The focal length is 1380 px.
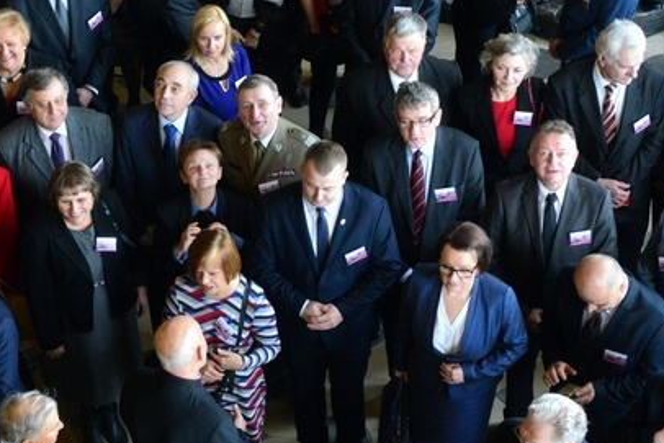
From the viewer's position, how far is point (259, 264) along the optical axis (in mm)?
5513

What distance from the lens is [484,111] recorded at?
6104mm

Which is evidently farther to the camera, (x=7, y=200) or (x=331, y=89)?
(x=331, y=89)

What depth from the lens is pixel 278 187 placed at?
5.78m

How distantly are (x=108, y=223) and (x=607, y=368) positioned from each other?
6.68 feet

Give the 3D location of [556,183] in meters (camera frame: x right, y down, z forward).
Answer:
(0.88, -0.15, 5.46)

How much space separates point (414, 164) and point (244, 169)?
0.74 meters

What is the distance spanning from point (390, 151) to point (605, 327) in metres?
1.16

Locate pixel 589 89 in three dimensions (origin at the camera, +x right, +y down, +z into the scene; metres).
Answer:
(1.12, -0.58, 6.12)

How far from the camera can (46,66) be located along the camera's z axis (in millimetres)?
6623

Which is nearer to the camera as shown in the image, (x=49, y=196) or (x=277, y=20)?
(x=49, y=196)

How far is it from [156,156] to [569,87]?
184 cm

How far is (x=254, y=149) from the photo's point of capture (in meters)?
5.84

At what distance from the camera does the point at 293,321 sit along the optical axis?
5634mm

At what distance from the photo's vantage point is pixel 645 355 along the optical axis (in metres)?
5.14

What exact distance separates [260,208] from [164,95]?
2.23 feet

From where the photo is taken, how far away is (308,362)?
5.75 meters

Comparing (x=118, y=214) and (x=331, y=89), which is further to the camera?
(x=331, y=89)

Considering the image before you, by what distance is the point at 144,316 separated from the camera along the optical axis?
6.93m

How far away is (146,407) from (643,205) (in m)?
2.73

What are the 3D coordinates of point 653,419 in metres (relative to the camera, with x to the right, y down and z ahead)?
(1.11, 0.68, 4.87)
